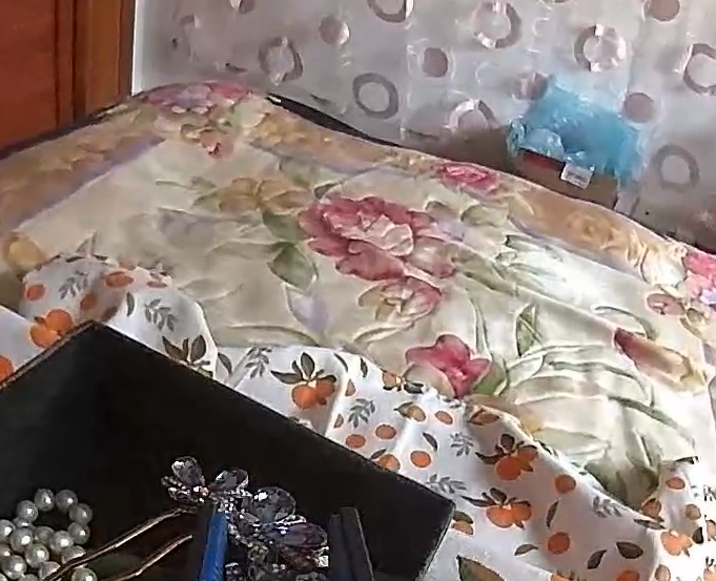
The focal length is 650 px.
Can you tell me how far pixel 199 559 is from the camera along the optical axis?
0.094 meters

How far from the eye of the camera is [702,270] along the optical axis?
3.723 feet

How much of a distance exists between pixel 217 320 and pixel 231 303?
4.7 centimetres

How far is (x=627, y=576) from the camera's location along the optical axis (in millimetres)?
475

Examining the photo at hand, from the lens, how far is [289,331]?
75.7 centimetres

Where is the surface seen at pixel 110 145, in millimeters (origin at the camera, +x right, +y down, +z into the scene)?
(-418, -260, 1045)

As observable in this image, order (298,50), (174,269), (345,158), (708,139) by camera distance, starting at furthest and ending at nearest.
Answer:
(298,50) > (708,139) > (345,158) > (174,269)

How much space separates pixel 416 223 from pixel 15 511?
0.945 meters

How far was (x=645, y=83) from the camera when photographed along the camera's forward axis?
5.541 ft

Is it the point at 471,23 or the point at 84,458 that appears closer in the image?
the point at 84,458

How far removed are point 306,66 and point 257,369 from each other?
1.564 metres

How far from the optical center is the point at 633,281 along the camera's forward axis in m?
1.064

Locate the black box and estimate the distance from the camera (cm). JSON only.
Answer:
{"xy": [114, 408], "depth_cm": 19.4}

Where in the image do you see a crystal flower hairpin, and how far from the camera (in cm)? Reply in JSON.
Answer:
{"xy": [261, 555], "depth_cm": 11.8}

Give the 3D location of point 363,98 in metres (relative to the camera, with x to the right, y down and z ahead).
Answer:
(0.026, -0.604, 1.978)

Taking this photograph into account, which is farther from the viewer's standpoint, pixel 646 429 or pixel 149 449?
pixel 646 429

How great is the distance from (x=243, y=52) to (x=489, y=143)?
83.6cm

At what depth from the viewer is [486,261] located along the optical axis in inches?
39.81

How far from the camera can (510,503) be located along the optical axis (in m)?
0.571
